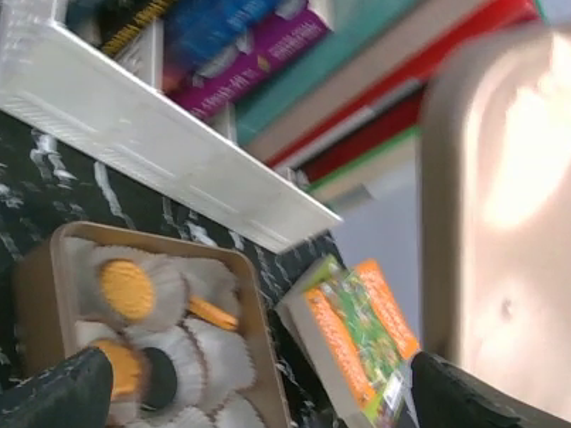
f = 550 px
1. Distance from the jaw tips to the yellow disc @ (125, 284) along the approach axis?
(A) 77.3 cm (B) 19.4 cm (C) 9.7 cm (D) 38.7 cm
(B) 19.4 cm
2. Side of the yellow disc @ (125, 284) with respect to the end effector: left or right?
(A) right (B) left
(B) left
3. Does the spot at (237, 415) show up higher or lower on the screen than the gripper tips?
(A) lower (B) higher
(A) lower
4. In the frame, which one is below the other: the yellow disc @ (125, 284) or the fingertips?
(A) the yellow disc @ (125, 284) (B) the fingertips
(B) the fingertips
